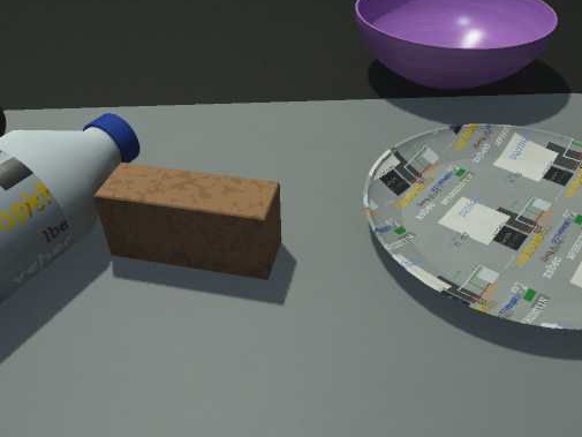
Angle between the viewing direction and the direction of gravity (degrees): 50
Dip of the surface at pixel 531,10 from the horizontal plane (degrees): 78
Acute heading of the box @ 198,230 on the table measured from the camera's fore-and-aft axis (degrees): 76
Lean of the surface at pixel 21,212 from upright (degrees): 31
